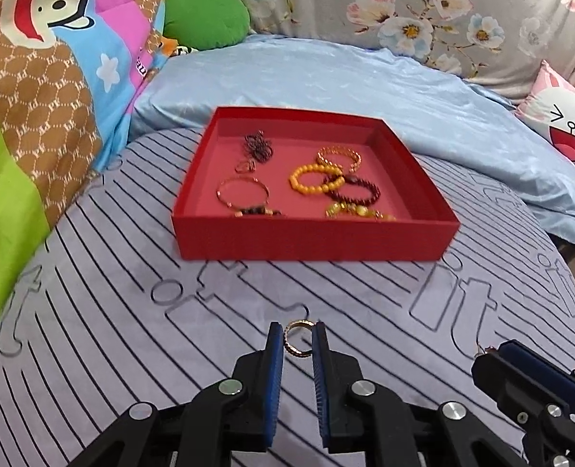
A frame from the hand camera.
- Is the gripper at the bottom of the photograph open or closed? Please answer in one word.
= Open
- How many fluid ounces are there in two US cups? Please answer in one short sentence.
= There are 16 US fluid ounces in two US cups.
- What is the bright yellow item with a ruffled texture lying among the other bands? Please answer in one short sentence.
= It appears to be a yellow hair tie or scrunchie.
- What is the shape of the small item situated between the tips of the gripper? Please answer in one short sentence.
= It is shaped like a ring.
- Which is closer to the camera if you compare the surface at (196, 460) and the surface at (71, 338)?
= surface at (196, 460)
- Work out how far the surface at (497, 65) is from the camera's viewpoint. Answer in cm. Number only.
= 85.8
- Is the distance from the camera to the surface at (317, 145) smaller than the distance from the camera to the shallow red cardboard tray at (315, 239)?
= No
